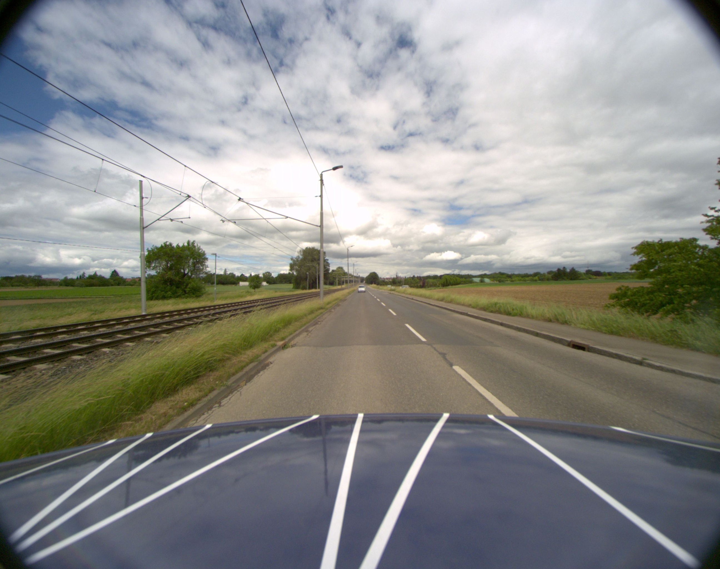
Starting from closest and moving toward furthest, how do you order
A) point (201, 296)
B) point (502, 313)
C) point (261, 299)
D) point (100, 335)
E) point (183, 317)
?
1. point (100, 335)
2. point (502, 313)
3. point (183, 317)
4. point (261, 299)
5. point (201, 296)

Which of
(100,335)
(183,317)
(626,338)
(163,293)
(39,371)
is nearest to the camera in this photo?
(39,371)

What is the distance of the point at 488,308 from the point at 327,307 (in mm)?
9972

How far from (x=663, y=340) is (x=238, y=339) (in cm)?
1014

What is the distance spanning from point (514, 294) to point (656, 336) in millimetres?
47405

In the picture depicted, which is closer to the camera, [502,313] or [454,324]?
[454,324]

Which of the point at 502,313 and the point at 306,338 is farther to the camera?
the point at 502,313

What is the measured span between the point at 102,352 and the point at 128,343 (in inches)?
29.7

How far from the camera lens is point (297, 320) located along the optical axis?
1016cm

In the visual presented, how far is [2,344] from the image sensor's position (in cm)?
810

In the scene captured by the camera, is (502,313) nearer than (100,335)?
No

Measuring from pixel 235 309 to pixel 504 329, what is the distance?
17.2 m

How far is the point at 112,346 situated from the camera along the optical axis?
23.2 ft

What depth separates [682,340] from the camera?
19.4 ft

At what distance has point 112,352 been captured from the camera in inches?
280

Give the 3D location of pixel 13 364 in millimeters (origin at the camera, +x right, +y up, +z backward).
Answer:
(-8228, -1830, -5977)

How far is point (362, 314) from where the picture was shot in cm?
1446

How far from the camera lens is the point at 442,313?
48.2ft

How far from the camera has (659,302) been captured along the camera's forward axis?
8.66 meters

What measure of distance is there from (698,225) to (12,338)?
1070 inches

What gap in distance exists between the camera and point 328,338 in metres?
8.33

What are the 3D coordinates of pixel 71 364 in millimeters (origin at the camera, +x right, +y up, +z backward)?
(-6749, -1805, -5881)

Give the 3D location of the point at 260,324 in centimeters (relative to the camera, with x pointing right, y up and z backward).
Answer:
(-263, -95, -659)
